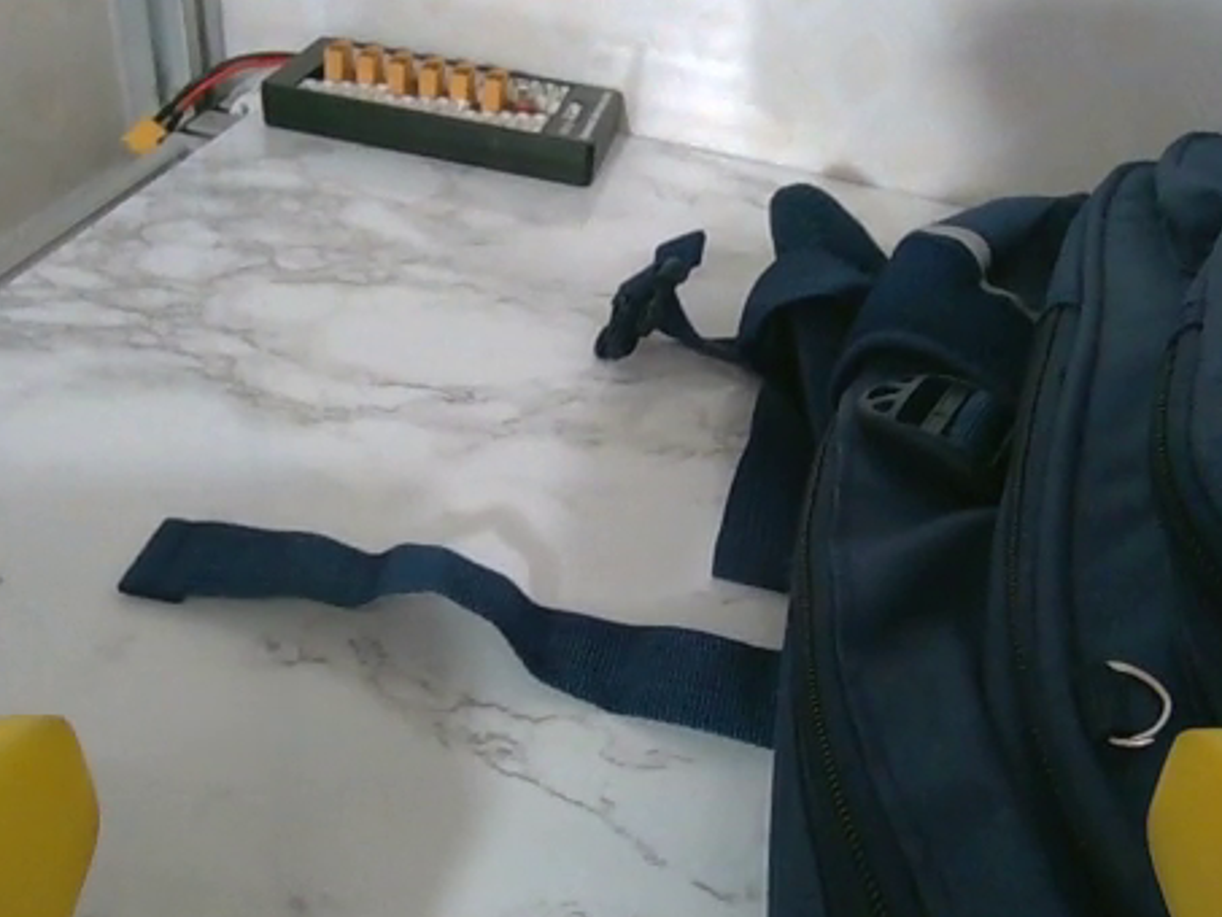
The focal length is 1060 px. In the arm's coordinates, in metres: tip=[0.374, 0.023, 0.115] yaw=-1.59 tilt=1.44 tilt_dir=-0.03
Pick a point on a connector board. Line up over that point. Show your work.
Connector board: pixel (441, 103)
Where the gripper would land: below the picture
Error right in the picture ≈ -0.071 m
Error up in the picture ≈ 0.385 m
Picture right, in the arm's axes = (cos(yaw), sin(yaw)) = (cos(-1.59), sin(-1.59)) = (-0.019, -1.000)
Picture up, in the arm's axes = (-sin(yaw), cos(yaw)) = (1.000, -0.019)
Move = error right * picture right + error up * picture up = -0.071 * (-0.019, -1.000) + 0.385 * (1.000, -0.019) = (0.386, 0.064) m
New position = tip + move = (0.374, 0.023) + (0.386, 0.064) = (0.760, 0.087) m
Length of the move = sqrt(0.386^2 + 0.064^2) = 0.391 m
Lined up before moving (within 0.02 m)? 0.391 >= 0.02, so no
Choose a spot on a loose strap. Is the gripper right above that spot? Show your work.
Loose strap: pixel (424, 570)
Where the gripper would land: below the picture
Error right in the picture ≈ -0.035 m
Error up in the picture ≈ 0.122 m
Picture right, in the arm's axes = (cos(yaw), sin(yaw)) = (cos(-1.59), sin(-1.59)) = (-0.019, -1.000)
Picture up, in the arm's axes = (-sin(yaw), cos(yaw)) = (1.000, -0.019)
Move = error right * picture right + error up * picture up = -0.035 * (-0.019, -1.000) + 0.122 * (1.000, -0.019) = (0.123, 0.033) m
New position = tip + move = (0.374, 0.023) + (0.123, 0.033) = (0.497, 0.056) m
Length of the move = sqrt(0.123^2 + 0.033^2) = 0.127 m
Lined up (within 0.02 m)? 0.127 >= 0.02, so no
